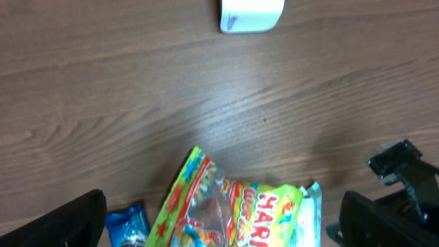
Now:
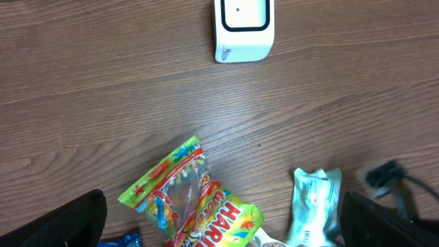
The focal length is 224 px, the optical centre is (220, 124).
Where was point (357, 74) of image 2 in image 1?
[370, 47]
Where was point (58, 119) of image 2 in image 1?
[58, 91]
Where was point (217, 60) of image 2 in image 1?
[222, 29]
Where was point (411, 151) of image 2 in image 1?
[422, 129]
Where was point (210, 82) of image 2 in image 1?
[215, 54]
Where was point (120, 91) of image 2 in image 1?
[120, 62]
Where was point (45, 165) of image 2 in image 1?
[47, 138]
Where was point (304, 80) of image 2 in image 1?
[314, 53]
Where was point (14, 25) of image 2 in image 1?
out of view
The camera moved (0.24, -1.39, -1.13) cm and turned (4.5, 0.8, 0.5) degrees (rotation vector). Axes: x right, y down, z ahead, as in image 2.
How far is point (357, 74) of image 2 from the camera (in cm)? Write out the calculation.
In image 1: (370, 47)
Lens distortion: small
With the camera's turn undone = (370, 47) rotated by (-4.5, -0.8, -0.5) degrees = (362, 66)
Disparity in y = 66 − 74 = -8 px, too small to triangulate
Depth by eye ≈ 40.8 cm
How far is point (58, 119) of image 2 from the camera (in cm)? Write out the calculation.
In image 1: (58, 91)
Lens distortion: small
With the camera's turn undone = (58, 91) rotated by (-4.5, -0.8, -0.5) degrees = (54, 110)
Disparity in y = 110 − 119 = -9 px, too small to triangulate
Depth by eye ≈ 33.9 cm
